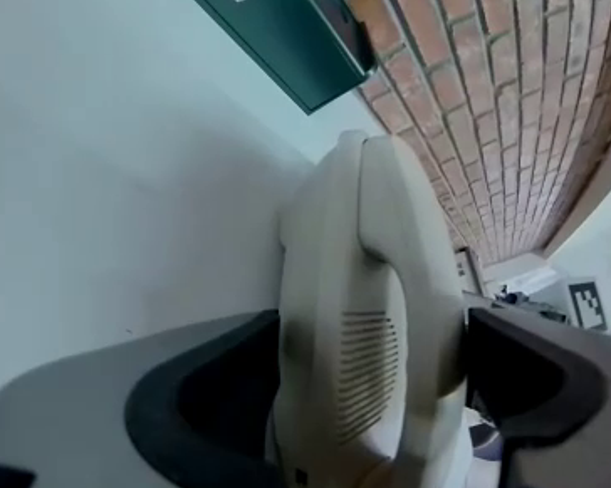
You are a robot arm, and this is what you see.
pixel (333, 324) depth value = 89 mm
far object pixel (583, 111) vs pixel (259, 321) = pixel (583, 111)
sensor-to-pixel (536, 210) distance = 952 mm
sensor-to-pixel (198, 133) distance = 130 mm
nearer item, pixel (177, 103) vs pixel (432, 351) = pixel (432, 351)
